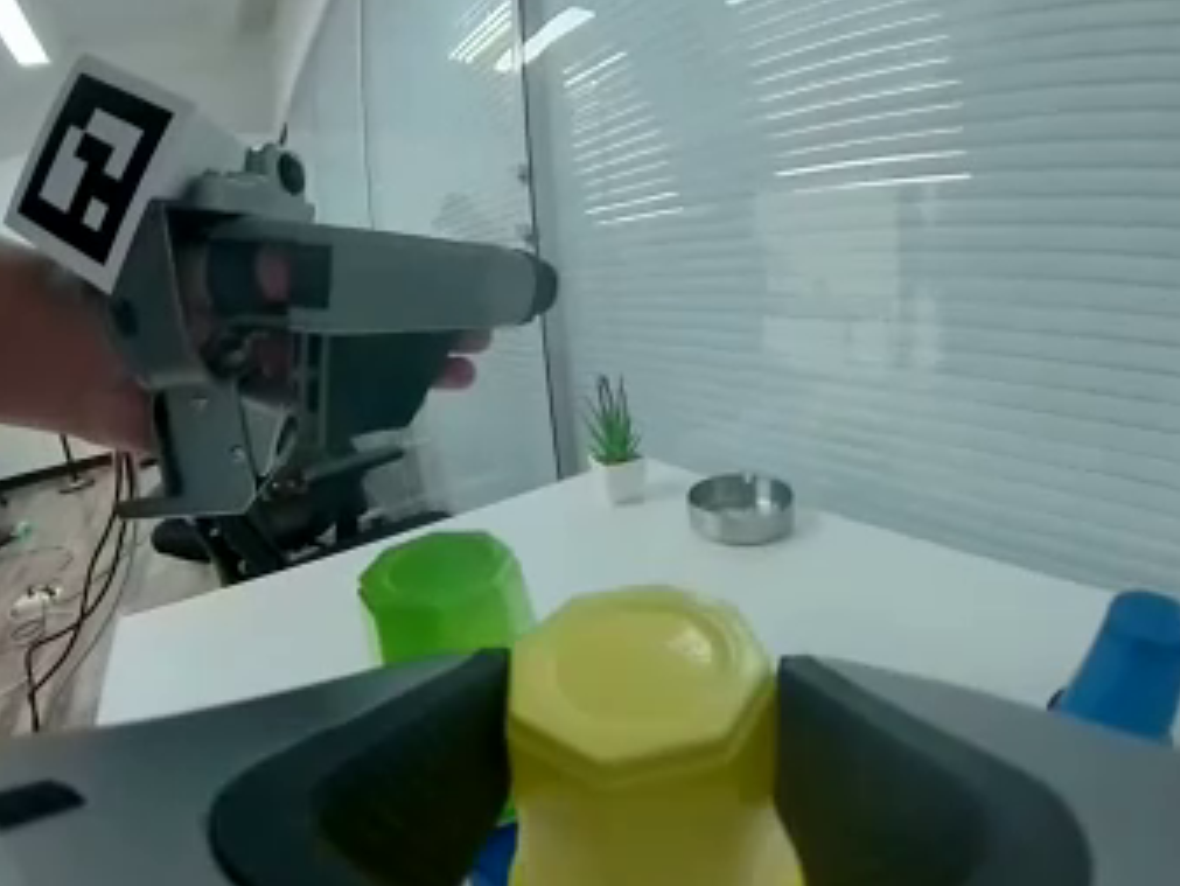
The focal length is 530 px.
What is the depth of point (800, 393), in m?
0.56
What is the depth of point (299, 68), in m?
2.36
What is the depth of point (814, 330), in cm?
52.8
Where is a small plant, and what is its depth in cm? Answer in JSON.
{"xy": [614, 439], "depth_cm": 54.1}
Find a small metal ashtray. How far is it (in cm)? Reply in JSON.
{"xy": [740, 527], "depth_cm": 43.7}
